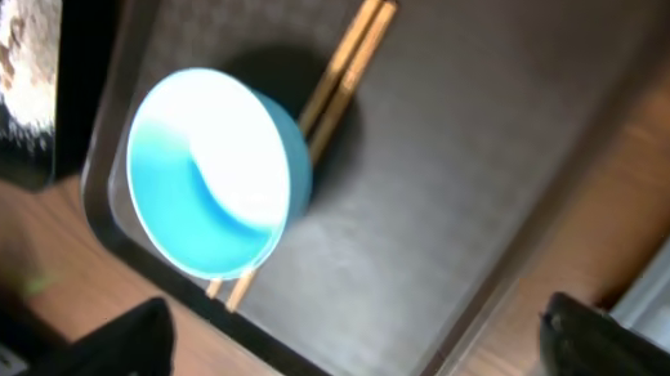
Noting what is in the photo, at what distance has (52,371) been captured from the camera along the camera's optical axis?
0.218ft

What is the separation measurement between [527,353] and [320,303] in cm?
13.6

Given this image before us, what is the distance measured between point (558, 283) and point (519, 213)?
47mm

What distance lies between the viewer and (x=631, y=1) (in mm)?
195

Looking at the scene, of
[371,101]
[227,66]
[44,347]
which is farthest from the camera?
[44,347]

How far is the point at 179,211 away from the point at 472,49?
0.689ft

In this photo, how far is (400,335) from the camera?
0.277m

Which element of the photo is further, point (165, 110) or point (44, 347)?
point (44, 347)

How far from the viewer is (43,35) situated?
0.324 metres

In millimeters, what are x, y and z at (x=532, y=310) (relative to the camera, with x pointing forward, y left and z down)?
(244, -117, 73)

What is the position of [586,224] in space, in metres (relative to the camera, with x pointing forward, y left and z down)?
(0.224, -0.139, 0.020)

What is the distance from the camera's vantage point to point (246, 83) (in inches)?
10.88

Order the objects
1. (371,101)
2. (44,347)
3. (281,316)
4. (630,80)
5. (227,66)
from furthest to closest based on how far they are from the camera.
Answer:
1. (44,347)
2. (281,316)
3. (227,66)
4. (371,101)
5. (630,80)

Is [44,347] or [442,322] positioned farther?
[44,347]

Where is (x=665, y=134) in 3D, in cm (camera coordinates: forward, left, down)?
(20.3, -16.7, -2.7)

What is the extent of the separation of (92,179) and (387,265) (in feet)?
0.771

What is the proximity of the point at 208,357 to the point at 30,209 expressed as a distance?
0.689 feet

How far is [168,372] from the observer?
100 mm

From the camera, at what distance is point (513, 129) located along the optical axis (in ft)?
0.743

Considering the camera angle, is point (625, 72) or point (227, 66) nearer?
point (625, 72)

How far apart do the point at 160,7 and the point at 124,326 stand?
26.5cm

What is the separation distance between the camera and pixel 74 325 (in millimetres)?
394

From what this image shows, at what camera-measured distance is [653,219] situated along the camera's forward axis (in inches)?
8.35
